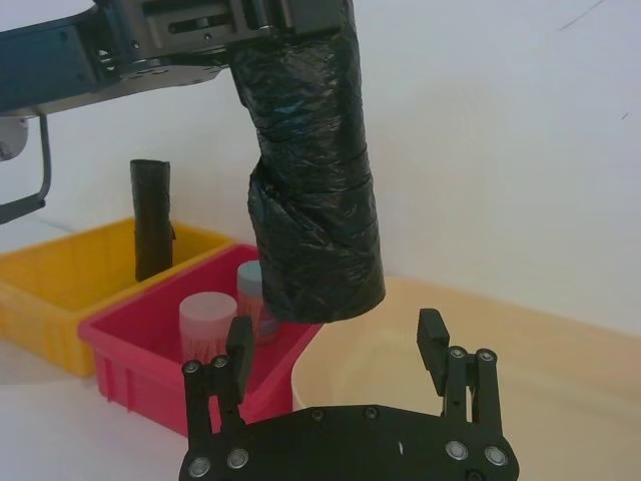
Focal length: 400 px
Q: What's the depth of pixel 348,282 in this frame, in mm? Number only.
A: 185
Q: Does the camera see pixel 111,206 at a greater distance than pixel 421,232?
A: Yes.
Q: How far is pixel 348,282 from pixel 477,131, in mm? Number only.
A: 283
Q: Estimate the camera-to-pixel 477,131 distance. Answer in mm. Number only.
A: 392
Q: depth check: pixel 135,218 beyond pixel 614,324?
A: Yes.
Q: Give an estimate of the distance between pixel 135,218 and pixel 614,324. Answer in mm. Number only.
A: 549
